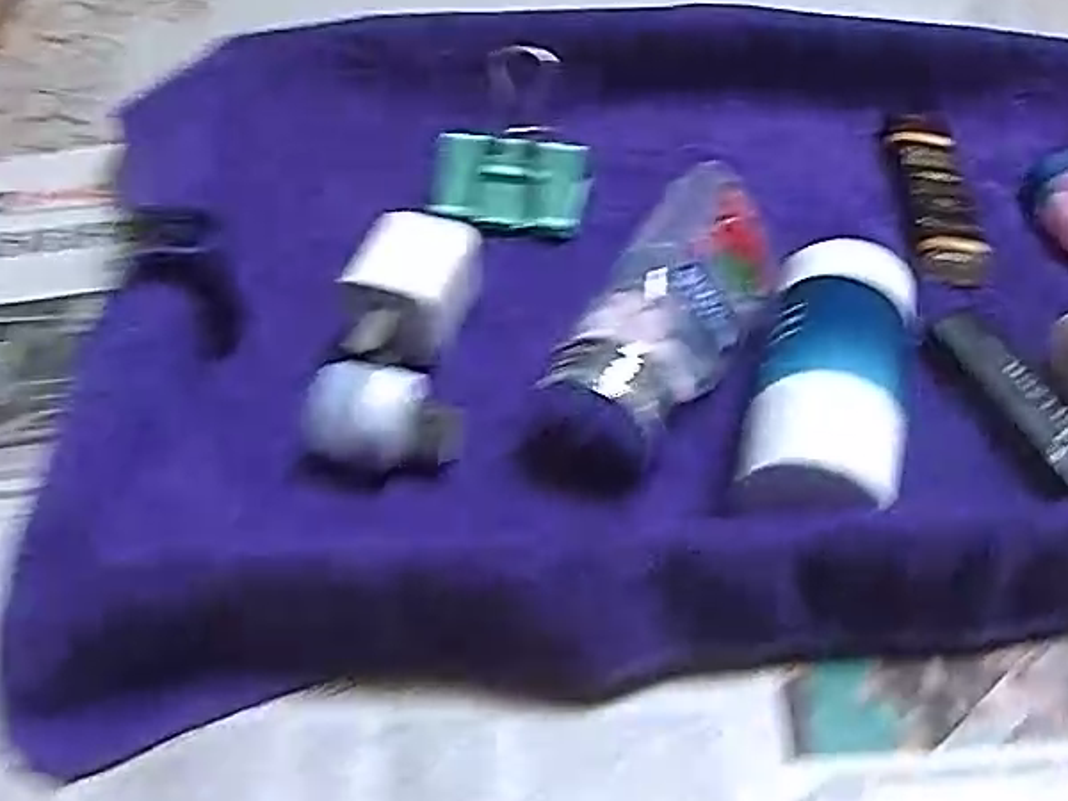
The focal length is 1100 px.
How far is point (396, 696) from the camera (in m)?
0.235
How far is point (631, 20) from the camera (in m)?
0.329
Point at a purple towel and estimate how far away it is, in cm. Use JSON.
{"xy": [198, 577], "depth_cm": 21.0}
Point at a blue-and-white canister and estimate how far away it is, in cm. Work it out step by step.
Location: (821, 440)
Endpoints: (760, 368), (903, 389)
Apparent span = sqrt((903 - 760)^2 + (389 - 368)^2) = 145 px
Real span ≈ 3.3 cm
Depth = focal length * real span / apparent span = 1100 * 3.3 / 145 = 25.0 cm
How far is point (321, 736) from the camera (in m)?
0.230
